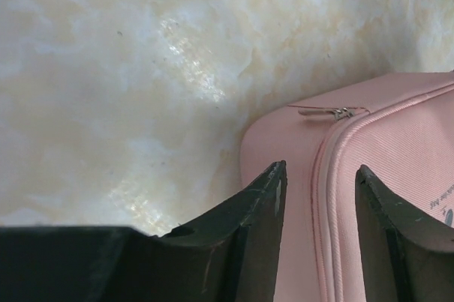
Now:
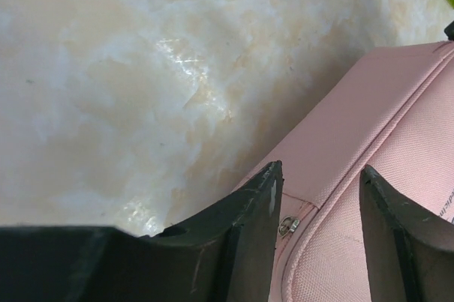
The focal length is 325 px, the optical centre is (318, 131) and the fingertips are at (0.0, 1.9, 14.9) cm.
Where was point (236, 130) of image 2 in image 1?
[278, 105]
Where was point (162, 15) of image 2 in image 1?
out of view
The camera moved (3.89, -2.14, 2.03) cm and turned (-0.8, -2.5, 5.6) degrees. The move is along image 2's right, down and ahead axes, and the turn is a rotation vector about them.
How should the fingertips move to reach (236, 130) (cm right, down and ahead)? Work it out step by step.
In image 1: (278, 105)
Lens distortion: small
Corrected for the turn = (278, 105) rotated by (0.8, 2.5, -5.6) degrees = (290, 104)
Shift in x = 290 - 236 = 54 px
Pixels from centre = 290 - 318 = -28 px
Depth = (focal length * move right - pixels from centre * move ahead) / shift = (325 * 3.89 - (-28) * 2.03) / 54 = (1264.25 - (-56.84)) / 54 = 1321.09 / 54 = 24.5 cm
Right of the camera = (x - centre x) * depth / focal length = (236 - 318) * 24.5 / 325 = -6.2 cm
Down from the camera = (y - centre y) * depth / focal length = (130 - 131) * 24.5 / 325 = -0.1 cm
From the fingertips = (right, down, depth) - fingertips = (-6.2, -0.1, 24.5) - (0.0, 1.9, 14.9) = (-6.2, -2.0, 9.6) cm
Between the fingers? no
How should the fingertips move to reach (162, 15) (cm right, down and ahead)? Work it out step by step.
In image 1: out of view, so can't triangulate
Depth by eye: about 20.6 cm
Right of the camera = (x - centre x) * depth / focal length = (162 - 318) * 20.6 / 325 = -9.9 cm
Down from the camera = (y - centre y) * depth / focal length = (15 - 131) * 20.6 / 325 = -7.4 cm
From the fingertips = (right, down, depth) - fingertips = (-9.9, -7.4, 20.6) - (0.0, 1.9, 14.9) = (-9.9, -9.3, 5.7) cm
Between the fingers? no
